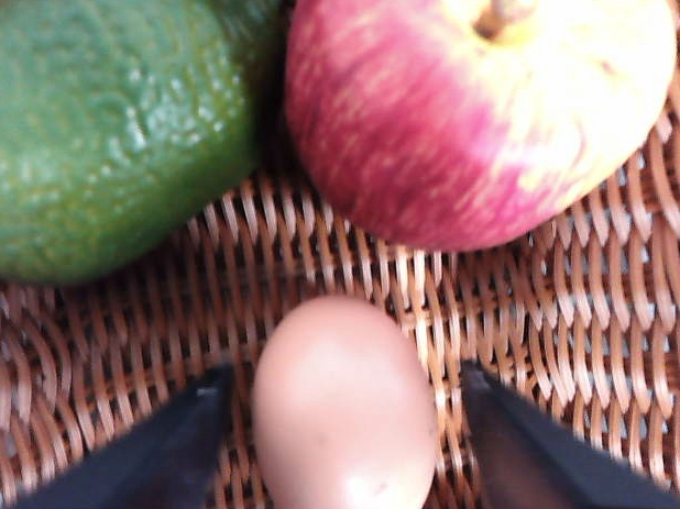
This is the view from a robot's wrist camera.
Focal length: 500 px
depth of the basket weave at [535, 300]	0.146 meters.
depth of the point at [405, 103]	0.076 meters.
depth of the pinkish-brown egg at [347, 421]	0.106 meters.
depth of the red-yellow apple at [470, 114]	0.074 meters.
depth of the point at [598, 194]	0.124 meters.
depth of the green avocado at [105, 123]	0.085 meters.
